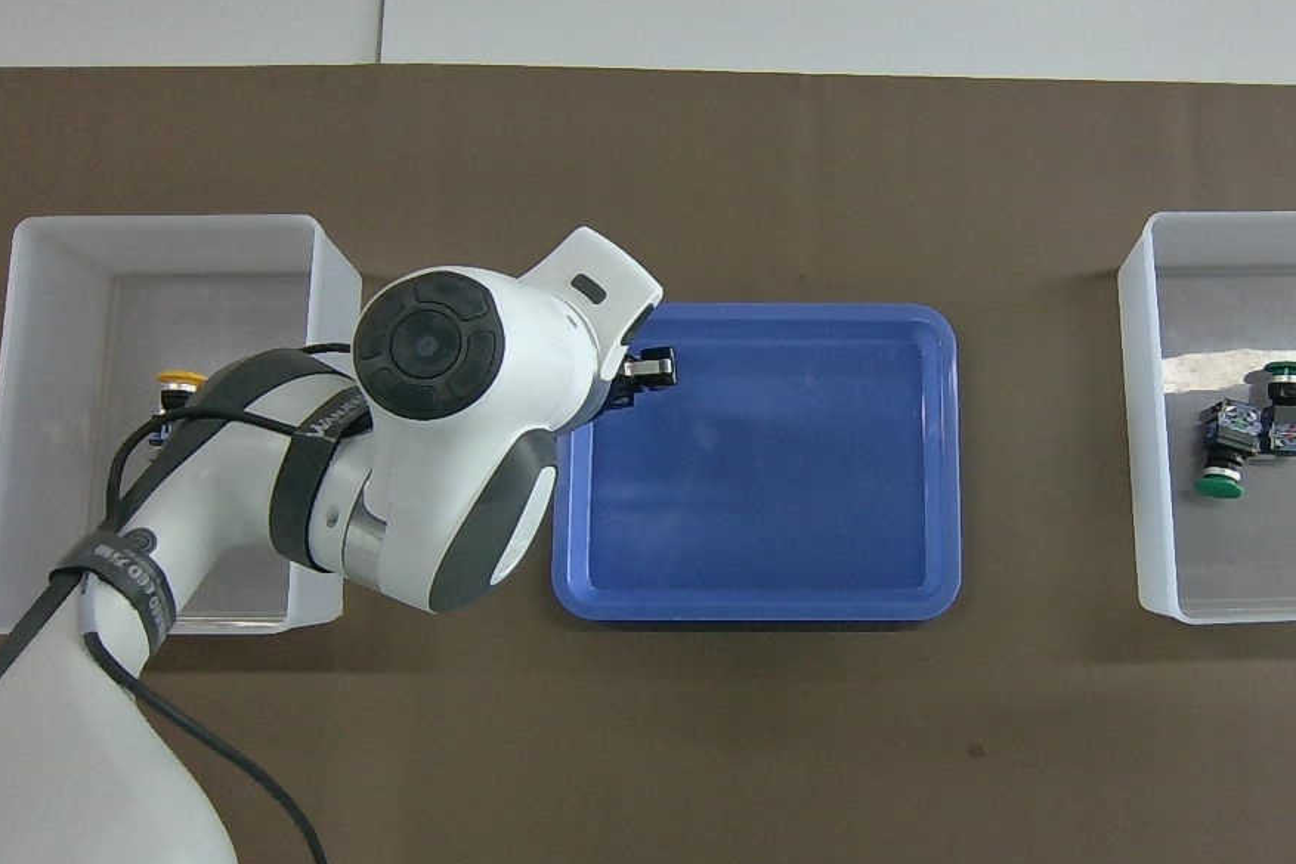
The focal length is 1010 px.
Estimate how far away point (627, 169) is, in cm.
92.0
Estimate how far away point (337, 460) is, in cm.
50.1
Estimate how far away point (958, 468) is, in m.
0.857
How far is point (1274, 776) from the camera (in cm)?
85.2
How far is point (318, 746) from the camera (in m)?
0.829
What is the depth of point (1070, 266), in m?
0.904
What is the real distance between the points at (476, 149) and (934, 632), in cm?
59.6
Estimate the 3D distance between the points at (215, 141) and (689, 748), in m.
0.695
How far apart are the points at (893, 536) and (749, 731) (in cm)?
20.5
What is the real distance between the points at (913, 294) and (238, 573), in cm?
62.6
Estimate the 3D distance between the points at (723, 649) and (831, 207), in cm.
40.6
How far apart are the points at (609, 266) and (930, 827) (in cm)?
53.4
